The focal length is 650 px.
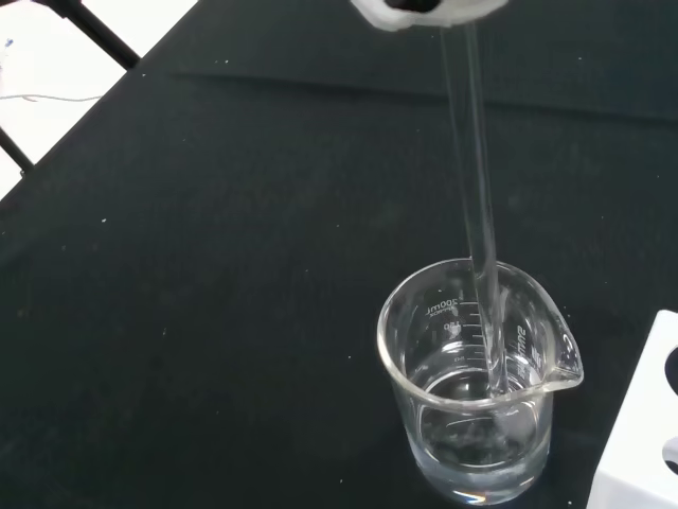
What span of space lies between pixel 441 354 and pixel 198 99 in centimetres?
35.4

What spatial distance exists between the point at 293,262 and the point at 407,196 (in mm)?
89

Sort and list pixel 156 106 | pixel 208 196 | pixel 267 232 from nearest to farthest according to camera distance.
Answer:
pixel 267 232
pixel 208 196
pixel 156 106

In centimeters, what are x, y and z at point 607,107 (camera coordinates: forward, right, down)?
(45.3, 18.4, -10.3)

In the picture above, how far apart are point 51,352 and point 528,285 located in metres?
0.30

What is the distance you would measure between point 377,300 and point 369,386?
57 mm

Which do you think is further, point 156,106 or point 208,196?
point 156,106

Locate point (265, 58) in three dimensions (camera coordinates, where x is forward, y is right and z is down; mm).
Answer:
(578, -68, -175)

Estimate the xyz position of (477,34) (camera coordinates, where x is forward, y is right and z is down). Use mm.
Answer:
(541, 112, -184)

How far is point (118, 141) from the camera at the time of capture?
54.0cm

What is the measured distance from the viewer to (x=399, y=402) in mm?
262

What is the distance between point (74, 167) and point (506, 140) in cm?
34.0

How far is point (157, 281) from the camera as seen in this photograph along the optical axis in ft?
1.41

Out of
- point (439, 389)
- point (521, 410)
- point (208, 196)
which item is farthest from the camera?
point (208, 196)

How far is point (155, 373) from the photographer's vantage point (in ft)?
1.25

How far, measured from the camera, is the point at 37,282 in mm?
450

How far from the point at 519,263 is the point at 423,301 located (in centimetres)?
13.1

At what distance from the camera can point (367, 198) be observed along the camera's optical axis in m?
0.44

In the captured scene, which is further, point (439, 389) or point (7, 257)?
point (7, 257)

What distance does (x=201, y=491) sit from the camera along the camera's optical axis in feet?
1.08

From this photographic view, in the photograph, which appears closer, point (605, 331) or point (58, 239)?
point (605, 331)

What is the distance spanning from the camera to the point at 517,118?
464 millimetres

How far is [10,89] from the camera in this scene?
2047 millimetres
